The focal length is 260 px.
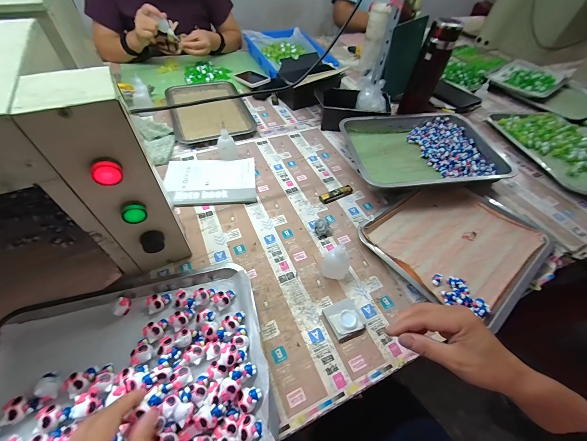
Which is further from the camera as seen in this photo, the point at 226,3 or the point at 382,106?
the point at 226,3

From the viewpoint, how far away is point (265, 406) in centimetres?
30.2

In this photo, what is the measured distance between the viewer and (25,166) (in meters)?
0.242

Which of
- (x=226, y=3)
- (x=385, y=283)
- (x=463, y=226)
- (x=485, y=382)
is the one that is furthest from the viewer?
(x=226, y=3)

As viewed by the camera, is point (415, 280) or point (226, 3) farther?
point (226, 3)

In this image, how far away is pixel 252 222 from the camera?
508 millimetres

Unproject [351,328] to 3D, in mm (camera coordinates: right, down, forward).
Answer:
(87, 160, 380)

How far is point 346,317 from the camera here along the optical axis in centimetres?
38.8

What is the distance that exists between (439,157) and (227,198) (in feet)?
1.596

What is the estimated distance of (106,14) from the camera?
81.7 cm

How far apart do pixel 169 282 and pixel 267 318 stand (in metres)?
0.171

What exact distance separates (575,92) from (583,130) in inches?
6.85

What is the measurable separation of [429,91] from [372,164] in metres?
0.270

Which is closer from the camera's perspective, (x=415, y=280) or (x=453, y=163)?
(x=415, y=280)

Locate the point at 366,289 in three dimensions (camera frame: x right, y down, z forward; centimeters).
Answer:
(12.4, 11.7, 43.5)

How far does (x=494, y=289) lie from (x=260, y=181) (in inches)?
19.23

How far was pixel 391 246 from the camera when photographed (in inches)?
19.14

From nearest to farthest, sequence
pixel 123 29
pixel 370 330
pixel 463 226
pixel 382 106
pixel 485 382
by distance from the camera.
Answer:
pixel 485 382
pixel 370 330
pixel 463 226
pixel 382 106
pixel 123 29

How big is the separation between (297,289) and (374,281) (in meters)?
0.136

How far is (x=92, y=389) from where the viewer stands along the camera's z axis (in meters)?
0.306

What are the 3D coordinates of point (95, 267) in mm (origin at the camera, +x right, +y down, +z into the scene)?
(-318, 76, 410)

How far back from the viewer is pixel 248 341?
0.353 meters

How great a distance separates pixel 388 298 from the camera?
424 mm
